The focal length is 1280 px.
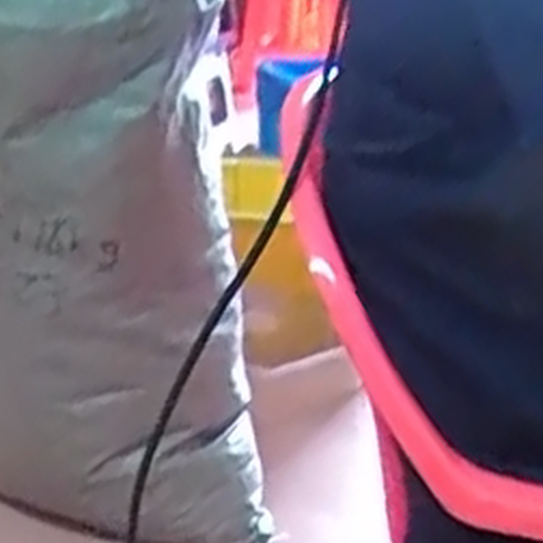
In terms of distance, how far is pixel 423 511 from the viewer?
2.468 feet

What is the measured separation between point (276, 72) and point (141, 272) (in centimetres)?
140.9

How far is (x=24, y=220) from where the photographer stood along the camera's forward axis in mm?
1373

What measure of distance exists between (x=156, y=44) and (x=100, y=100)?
0.081m

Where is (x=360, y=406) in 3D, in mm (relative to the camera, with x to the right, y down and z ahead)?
(123, 185, 1753)

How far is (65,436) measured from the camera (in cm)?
157.2

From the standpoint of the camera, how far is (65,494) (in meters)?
1.586

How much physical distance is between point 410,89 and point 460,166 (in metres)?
0.072

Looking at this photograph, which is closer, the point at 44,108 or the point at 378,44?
the point at 378,44

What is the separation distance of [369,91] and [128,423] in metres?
0.876

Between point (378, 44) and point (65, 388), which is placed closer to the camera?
point (378, 44)

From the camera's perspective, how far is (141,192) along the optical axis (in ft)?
4.906

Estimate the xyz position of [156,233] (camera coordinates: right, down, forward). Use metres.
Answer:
(-0.133, -0.043, 1.498)

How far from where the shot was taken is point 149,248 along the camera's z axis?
149.9 cm

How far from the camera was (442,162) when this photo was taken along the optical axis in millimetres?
732

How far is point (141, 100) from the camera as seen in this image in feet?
4.361

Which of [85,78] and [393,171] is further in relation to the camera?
[85,78]

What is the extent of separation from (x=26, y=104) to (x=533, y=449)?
2.635 feet

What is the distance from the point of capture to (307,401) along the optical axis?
182.2 cm

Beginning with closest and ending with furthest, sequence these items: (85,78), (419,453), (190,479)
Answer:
1. (419,453)
2. (85,78)
3. (190,479)

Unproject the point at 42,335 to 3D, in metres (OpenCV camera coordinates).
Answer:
(-0.273, 0.076, 1.535)

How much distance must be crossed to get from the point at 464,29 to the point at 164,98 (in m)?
0.634

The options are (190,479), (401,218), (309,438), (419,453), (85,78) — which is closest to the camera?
(419,453)
